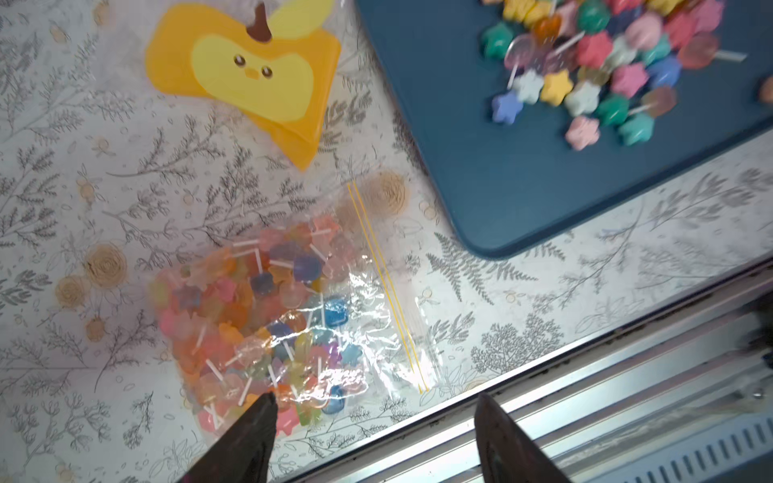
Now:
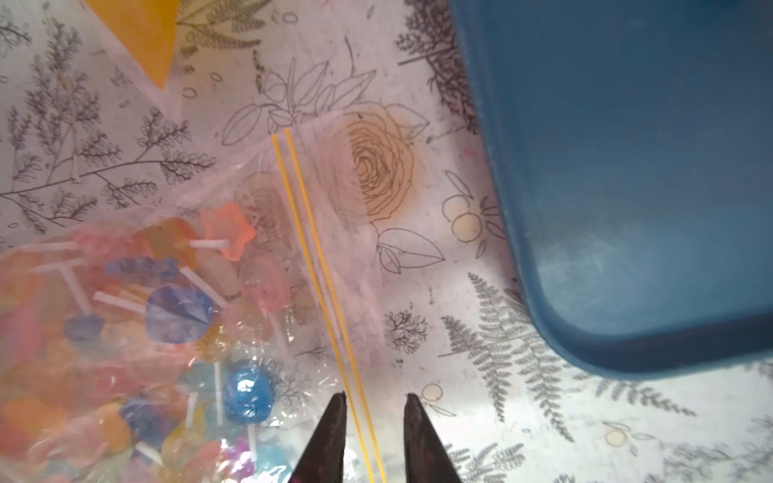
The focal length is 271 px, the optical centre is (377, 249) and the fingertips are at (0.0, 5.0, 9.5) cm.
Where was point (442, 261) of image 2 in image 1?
[422, 229]
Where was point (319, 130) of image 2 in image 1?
[363, 180]
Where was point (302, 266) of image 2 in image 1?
[359, 240]
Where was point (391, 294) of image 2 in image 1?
[402, 247]
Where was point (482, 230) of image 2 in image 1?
[436, 213]
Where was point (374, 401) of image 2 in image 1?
[400, 303]
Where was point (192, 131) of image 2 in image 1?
[304, 186]
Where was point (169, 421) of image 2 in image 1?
[297, 330]
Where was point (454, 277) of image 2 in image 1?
[428, 235]
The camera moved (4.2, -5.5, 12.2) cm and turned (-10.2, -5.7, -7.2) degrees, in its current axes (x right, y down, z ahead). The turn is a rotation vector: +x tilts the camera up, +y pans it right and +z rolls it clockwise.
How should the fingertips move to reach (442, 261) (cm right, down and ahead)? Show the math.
Match in image 1: (422, 229)
Lens distortion: small, but non-square pixels can throw off triangulation
Estimated depth ≈ 10.2 cm
Right of the camera = (x - centre x) * depth / focal length = (442 - 377) * 10.2 / 271 = 2.4 cm
Down from the camera = (y - centre y) * depth / focal length = (261 - 249) * 10.2 / 271 = 0.5 cm
From the fingertips = (right, down, depth) - fingertips = (2.4, 0.5, 10.2) - (0.0, 5.0, 9.5) = (2.4, -4.5, 0.7) cm
Between the fingers? no
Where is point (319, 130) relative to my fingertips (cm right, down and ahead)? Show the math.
Match in image 1: (363, 180)
Lens distortion: small
Corrected for the turn = (363, 180) rotated by (10.2, 5.7, 7.2) degrees = (402, 126)
Shift in x = 402 - 319 = 83 px
Pixels from centre = 402 - 377 = 25 px
Depth = (focal length * move right - pixels from centre * move ahead) / shift = (271 * 4.2 - 25 * 12.2) / 83 = (1138.2 - 305) / 83 = 833.2 / 83 = 10.0 cm
Right of the camera ≈ -2.2 cm
Down from the camera ≈ -4.2 cm
From the fingertips = (right, down, depth) - fingertips = (-2.2, -4.2, 10.0) - (0.0, 5.0, 9.5) = (-2.2, -9.2, 0.5) cm
Between the fingers? no
